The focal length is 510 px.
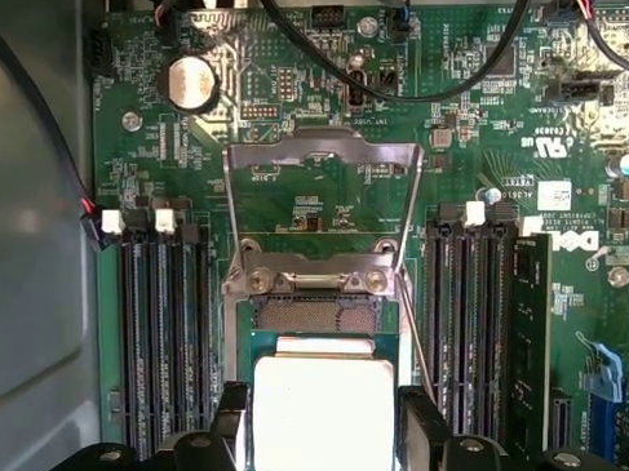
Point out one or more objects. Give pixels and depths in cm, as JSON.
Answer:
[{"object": "dark socket", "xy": [314, 312], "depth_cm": 20.2}, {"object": "green motherboard", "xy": [295, 87], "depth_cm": 20.3}, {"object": "memory stick", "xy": [531, 332], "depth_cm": 18.7}, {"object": "cpu", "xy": [322, 429], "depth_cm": 13.6}]

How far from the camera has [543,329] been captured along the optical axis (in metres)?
0.178

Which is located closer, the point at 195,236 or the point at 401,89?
the point at 195,236

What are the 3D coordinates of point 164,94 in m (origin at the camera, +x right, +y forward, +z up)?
(-0.059, 0.197, 0.055)

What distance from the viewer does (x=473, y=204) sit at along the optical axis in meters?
0.188

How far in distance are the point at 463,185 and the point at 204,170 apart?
0.103 m

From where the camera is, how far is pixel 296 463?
0.136m

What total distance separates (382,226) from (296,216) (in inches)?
1.37

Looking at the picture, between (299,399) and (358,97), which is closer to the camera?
(299,399)

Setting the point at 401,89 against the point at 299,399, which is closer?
the point at 299,399

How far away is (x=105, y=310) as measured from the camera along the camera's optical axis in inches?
7.95

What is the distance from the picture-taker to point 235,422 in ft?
0.393

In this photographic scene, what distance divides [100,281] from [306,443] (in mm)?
114

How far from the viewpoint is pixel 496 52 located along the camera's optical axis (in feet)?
0.628

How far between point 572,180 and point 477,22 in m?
0.073

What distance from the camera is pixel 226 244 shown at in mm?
204

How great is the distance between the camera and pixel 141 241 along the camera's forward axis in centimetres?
19.1

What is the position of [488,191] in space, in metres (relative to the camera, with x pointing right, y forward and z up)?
(0.066, 0.199, 0.017)
